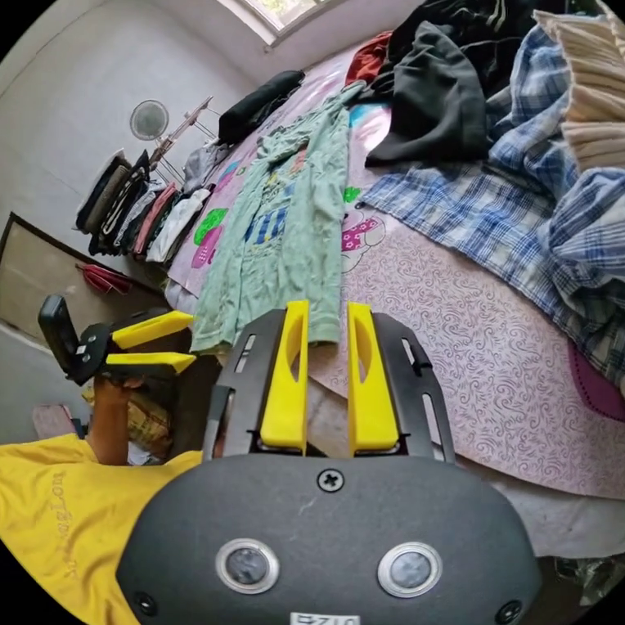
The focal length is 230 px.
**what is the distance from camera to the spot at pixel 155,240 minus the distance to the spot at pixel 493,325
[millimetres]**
1048mm

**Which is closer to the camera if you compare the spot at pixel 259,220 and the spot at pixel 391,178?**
The spot at pixel 391,178

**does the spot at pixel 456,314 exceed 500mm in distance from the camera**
No

